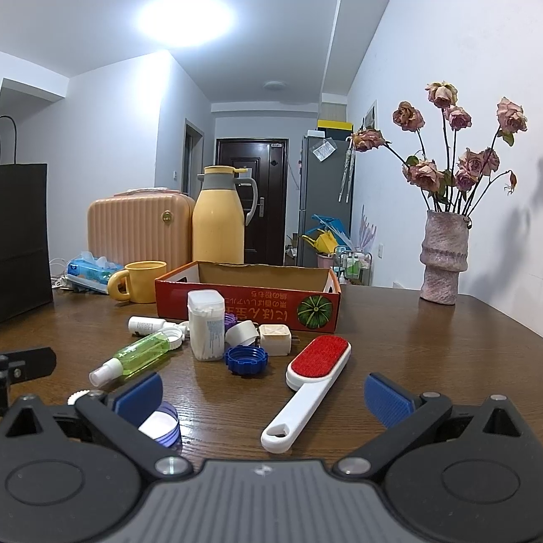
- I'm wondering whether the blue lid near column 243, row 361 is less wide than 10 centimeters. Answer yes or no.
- yes
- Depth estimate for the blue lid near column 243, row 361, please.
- 37.6 centimeters
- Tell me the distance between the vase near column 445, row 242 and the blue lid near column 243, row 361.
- 60.1 centimeters
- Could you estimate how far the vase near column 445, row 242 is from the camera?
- 67.0 centimeters
